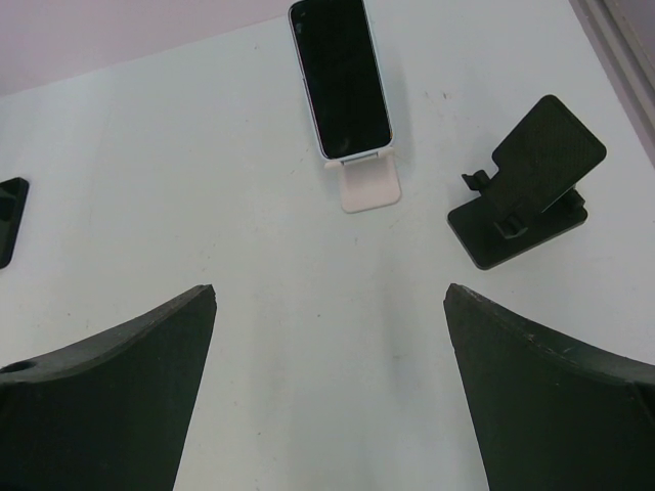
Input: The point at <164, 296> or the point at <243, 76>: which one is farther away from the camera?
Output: My answer is the point at <243, 76>.
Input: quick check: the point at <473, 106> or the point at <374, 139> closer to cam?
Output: The point at <374, 139> sits closer.
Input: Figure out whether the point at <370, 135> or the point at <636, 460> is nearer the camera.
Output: It's the point at <636, 460>.
